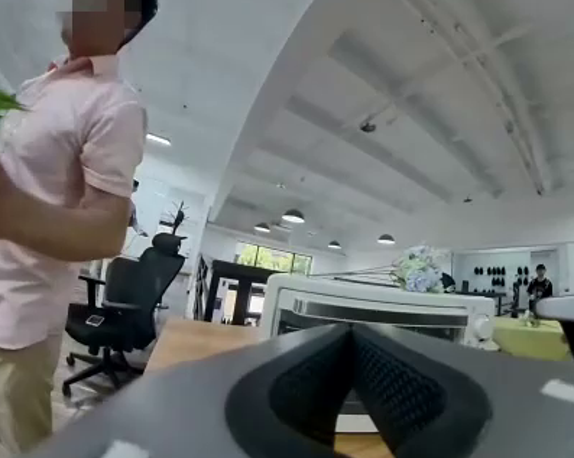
Tell me the distance from the camera to pixel (430, 124).
A. 1.69 meters
B. 4.73 meters
C. 2.83 meters
D. 1.01 meters
Answer:
C
Tell me the distance from the camera to pixel (382, 226).
A. 6.33 meters
B. 11.82 meters
C. 3.39 meters
Answer:
A
Tell me the distance from the camera to pixel (313, 97).
A. 3.20 meters
B. 1.54 meters
C. 6.67 meters
Answer:
A
Tell me the distance from the camera to pixel (508, 210).
A. 6.57 meters
B. 2.05 meters
C. 11.78 meters
D. 3.67 meters
Answer:
D
Tell me the distance from the camera to pixel (282, 374).
A. 0.11 meters
B. 0.04 meters
C. 0.07 meters
Answer:
C
